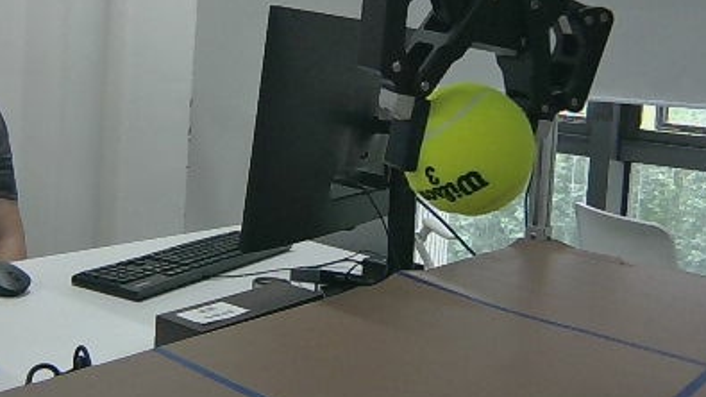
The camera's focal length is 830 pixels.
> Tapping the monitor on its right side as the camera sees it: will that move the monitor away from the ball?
yes
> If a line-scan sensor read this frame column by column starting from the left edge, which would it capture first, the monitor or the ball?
the monitor
